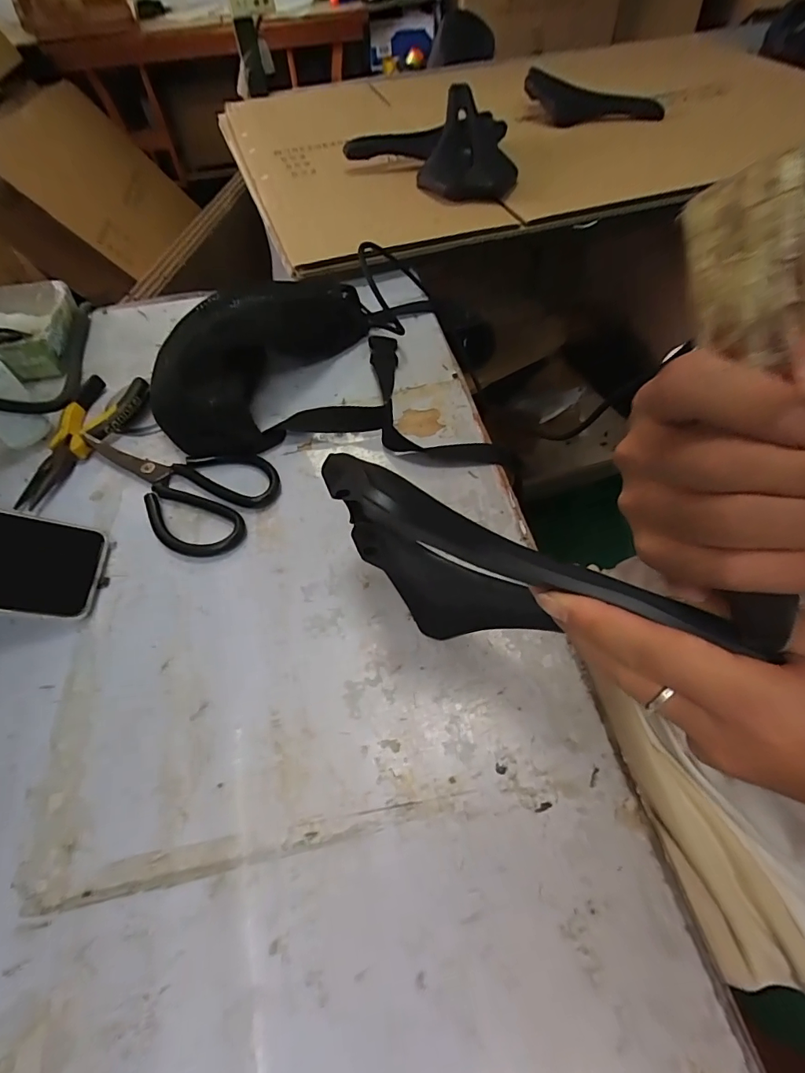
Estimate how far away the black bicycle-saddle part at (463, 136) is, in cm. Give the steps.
Edges: (466, 83), (466, 202)
Physical size across the view ≈ 16.1 cm
Size in pixels = 202 - 83 = 119 px
Focal length ≈ 460 px
Distance = focal length × physical size / size in pixels = 460 × 16.1 / 119 = 62.2 cm
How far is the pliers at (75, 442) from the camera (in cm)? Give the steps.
Edges: (14, 504), (148, 383)
Physical size across the view ≈ 16.6 cm
Size in pixels = √((148 - 14)² + (504 - 383)²) = 181 px
Distance = focal length × physical size / size in pixels = 460 × 16.6 / 181 = 42.2 cm
